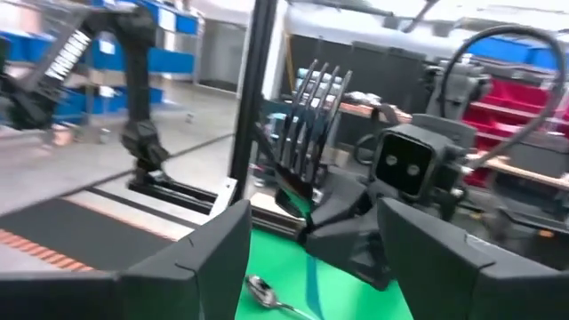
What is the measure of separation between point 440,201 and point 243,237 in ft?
0.650

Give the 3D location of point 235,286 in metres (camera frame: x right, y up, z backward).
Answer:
(-0.015, -0.036, -0.084)

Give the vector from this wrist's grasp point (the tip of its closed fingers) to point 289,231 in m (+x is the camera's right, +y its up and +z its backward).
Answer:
(-0.003, -0.133, -0.518)

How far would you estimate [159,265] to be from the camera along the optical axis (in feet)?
0.193

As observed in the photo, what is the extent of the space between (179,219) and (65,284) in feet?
7.052

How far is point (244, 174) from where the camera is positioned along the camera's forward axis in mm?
608

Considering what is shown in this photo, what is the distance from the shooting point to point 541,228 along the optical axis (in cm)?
215.1

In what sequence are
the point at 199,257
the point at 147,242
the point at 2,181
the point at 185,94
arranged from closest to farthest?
the point at 199,257 < the point at 147,242 < the point at 2,181 < the point at 185,94

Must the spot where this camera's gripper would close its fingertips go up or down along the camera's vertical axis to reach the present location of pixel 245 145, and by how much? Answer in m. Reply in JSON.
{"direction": "up", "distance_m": 0.052}

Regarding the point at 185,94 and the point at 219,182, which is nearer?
the point at 219,182

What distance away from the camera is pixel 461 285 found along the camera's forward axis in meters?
0.061

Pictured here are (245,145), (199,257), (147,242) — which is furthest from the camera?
(147,242)

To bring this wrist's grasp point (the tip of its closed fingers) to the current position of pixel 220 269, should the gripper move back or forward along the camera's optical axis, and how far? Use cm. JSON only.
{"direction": "back", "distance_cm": 3.9}

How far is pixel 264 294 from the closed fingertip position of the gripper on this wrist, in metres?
0.375

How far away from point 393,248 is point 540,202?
368.3 cm

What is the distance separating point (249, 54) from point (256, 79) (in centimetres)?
4.8

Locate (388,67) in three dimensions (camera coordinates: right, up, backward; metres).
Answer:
(1.397, 1.295, -3.914)

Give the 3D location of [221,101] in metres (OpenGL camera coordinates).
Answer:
(-1.041, 0.980, -4.685)

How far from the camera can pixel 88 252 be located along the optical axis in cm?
154.4

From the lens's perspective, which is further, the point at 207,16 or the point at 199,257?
the point at 207,16

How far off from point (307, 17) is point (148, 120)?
13.906 ft

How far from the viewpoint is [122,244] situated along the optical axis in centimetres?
165.9

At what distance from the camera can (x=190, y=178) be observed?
268.2 cm

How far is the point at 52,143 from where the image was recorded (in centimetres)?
279.3

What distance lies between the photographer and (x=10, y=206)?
5.786ft

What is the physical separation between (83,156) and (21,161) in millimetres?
422

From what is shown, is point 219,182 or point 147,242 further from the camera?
point 219,182
